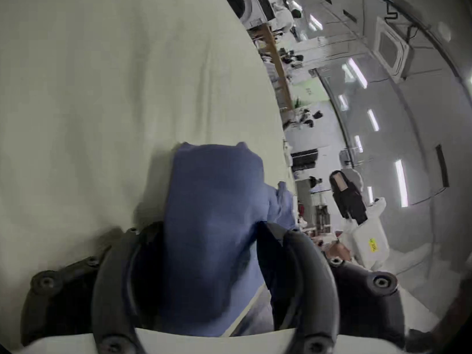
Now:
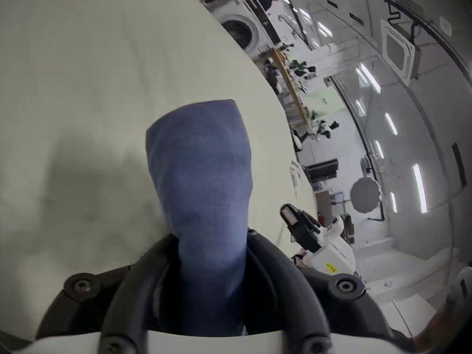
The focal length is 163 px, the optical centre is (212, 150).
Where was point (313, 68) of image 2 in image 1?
[301, 57]
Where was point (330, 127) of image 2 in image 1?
[314, 116]
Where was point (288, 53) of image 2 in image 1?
[277, 41]
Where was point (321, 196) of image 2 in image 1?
[301, 184]
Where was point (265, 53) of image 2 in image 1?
[256, 28]
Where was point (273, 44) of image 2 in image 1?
[266, 19]
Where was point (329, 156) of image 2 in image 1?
[310, 145]
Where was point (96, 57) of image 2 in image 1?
out of view
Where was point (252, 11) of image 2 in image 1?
out of view
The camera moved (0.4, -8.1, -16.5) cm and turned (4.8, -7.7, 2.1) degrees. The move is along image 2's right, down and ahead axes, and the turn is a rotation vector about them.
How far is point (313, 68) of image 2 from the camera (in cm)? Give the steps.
Match in image 1: (301, 57)
Lens distortion: too large to triangulate
Depth ≈ 358.8 cm
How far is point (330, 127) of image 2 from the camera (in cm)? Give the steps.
Match in image 1: (314, 116)
Lens distortion: too large to triangulate
Depth ≈ 359.1 cm
